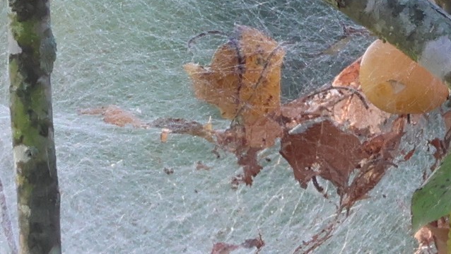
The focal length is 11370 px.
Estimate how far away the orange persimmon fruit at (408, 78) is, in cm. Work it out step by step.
Opposite edges: (365, 51), (440, 106)
True span ~ 3.3 cm
Span in the image = sqrt((440 - 365)**2 + (106 - 51)**2) = 93 px
Distance = focal length * true span / span in the image = 11370 * 3.3 / 93 = 403.5 cm
